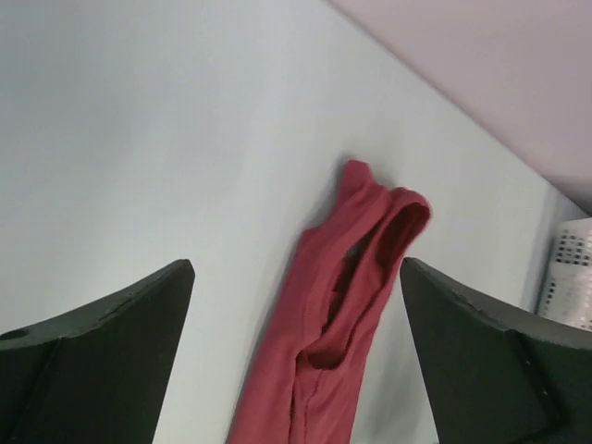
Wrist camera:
| the red cloth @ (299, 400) left/right from fingers (cm) | 0.4 right |
